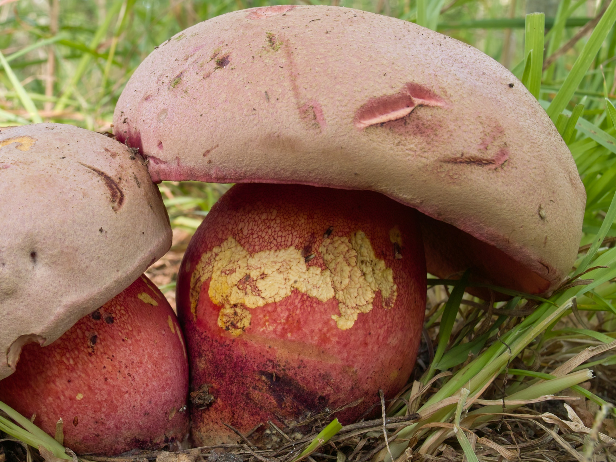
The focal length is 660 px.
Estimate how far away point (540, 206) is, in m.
0.188
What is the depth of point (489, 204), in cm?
18.2
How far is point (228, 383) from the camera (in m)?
0.226
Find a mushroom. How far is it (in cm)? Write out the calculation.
Position in the image: (356, 145)
Edge pixels: (148, 169), (579, 179)
Apparent size = sqrt((579 - 148)^2 + (179 - 169)^2) = 431 px
Real size: about 12.4 cm
Depth = focal length * real size / apparent size = 660 * 12.4 / 431 = 19.0 cm
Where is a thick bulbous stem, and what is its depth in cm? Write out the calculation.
Position in the image: (297, 307)
Edge pixels: (192, 409), (405, 207)
Apparent size = sqrt((405 - 192)^2 + (409 - 207)^2) = 294 px
Real size: about 10.0 cm
Depth = focal length * real size / apparent size = 660 * 10.0 / 294 = 22.4 cm
